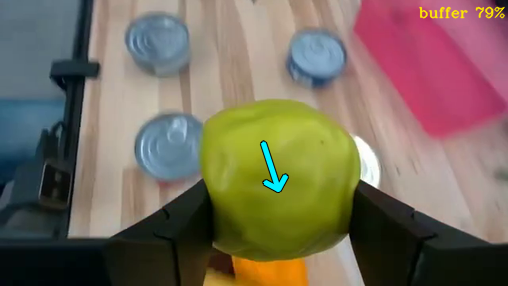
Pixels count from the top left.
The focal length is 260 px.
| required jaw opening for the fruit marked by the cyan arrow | 0.05 metres |
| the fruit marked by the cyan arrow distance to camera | 0.08 metres |
